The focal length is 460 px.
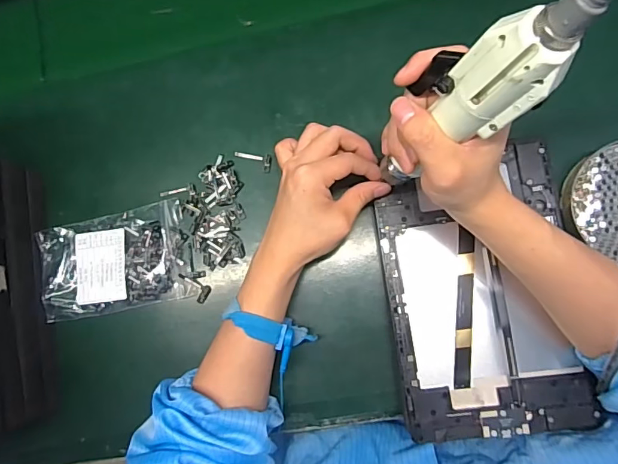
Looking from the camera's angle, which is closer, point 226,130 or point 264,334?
point 264,334

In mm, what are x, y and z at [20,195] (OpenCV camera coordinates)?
(-283, -36, 436)

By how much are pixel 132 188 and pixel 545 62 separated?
1.259ft

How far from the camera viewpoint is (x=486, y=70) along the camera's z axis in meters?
0.24

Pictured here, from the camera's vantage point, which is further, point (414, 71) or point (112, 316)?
point (112, 316)

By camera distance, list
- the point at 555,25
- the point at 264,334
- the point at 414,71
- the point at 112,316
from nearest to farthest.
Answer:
the point at 555,25 → the point at 414,71 → the point at 264,334 → the point at 112,316

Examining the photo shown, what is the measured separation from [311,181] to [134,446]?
285 mm

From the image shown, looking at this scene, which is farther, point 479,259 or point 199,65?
point 199,65

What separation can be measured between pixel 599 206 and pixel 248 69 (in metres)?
0.35

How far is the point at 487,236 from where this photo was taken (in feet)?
1.13

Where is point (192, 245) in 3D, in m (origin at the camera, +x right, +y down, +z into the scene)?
(-0.115, 0.014, 0.450)

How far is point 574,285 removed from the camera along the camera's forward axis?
1.107ft

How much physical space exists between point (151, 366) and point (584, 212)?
42.5cm

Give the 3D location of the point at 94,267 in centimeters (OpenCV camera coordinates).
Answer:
(-21.1, 3.5, 44.4)

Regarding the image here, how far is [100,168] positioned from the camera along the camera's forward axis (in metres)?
0.47

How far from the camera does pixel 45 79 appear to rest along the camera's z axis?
19.47 inches

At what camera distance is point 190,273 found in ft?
1.46

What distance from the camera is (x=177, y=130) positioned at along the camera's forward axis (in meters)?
0.47

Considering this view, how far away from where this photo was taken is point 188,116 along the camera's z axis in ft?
1.53

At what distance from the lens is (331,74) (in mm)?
462

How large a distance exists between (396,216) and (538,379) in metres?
0.18

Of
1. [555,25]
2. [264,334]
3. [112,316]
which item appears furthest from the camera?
[112,316]

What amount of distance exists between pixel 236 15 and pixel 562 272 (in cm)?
39.8
